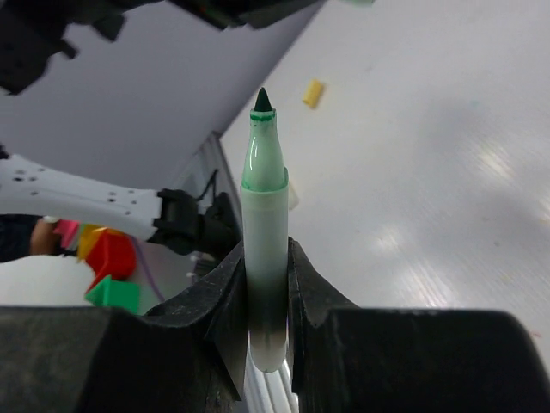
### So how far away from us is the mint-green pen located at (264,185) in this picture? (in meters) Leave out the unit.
0.097

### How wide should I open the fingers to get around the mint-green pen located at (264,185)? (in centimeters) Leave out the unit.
1.4

